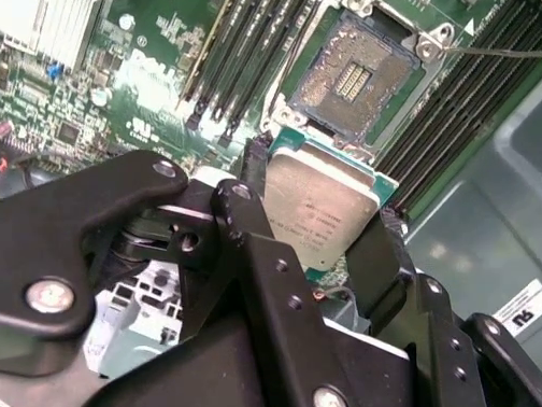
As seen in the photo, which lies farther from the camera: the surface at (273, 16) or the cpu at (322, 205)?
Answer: The surface at (273, 16).
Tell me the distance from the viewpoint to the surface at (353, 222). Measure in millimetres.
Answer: 150 millimetres.
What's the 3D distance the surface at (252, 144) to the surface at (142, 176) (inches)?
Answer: 2 inches.
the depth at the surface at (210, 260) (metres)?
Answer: 0.11 metres.
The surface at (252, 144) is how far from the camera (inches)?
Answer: 6 inches.
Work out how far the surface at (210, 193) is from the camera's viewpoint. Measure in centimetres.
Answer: 12 centimetres.
